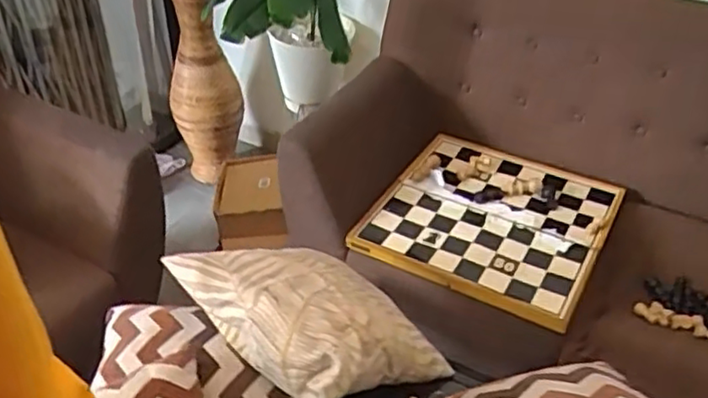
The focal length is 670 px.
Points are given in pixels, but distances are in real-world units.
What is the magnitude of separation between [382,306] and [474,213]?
592 mm

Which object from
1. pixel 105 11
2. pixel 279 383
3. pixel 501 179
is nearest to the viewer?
pixel 279 383

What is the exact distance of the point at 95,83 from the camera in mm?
2566

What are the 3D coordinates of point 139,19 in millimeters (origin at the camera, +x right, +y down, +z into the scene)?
(-834, -697, 2625)

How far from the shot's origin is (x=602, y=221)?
148.9 cm

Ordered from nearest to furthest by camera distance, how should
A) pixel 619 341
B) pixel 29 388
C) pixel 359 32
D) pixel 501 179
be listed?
pixel 29 388, pixel 619 341, pixel 501 179, pixel 359 32

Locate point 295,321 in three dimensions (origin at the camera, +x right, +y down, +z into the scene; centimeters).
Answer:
(-7.9, 16.6, 91.5)

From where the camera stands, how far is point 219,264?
103.9 centimetres

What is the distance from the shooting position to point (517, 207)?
1.584m

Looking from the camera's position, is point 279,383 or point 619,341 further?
point 619,341

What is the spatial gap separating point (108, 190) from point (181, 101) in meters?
0.921

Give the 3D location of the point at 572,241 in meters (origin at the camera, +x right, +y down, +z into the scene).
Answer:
(0.475, 0.092, 1.465)

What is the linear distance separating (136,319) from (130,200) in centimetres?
43.1

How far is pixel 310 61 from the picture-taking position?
80.43 inches

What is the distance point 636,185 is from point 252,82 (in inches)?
55.83

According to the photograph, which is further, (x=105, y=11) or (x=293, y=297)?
(x=105, y=11)

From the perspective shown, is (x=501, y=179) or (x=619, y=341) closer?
(x=619, y=341)

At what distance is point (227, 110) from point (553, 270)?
1.463 metres

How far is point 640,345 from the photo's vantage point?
1.372 metres

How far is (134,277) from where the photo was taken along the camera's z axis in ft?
4.660

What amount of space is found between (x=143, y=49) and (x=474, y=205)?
1695mm

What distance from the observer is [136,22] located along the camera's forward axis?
262.6cm

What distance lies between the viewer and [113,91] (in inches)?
105.75
